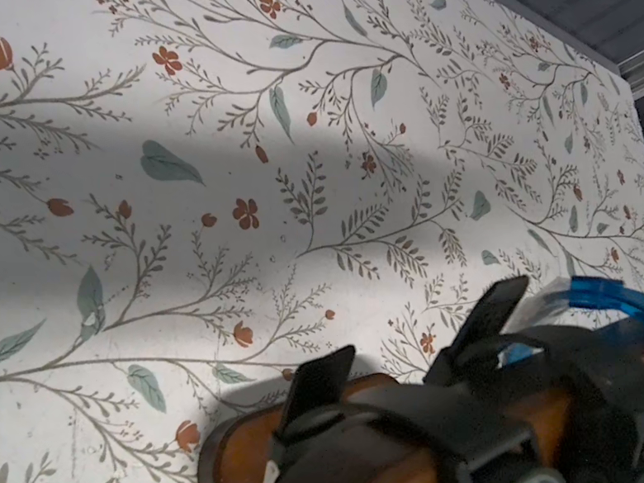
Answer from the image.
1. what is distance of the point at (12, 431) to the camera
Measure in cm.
18.8 cm.
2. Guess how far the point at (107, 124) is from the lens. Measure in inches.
9.9 in.
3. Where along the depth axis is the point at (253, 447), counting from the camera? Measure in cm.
22.8 cm.
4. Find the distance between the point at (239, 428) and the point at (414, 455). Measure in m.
0.146 m.
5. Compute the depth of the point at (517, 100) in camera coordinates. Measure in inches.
20.5 in.
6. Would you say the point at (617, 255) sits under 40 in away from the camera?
Yes.
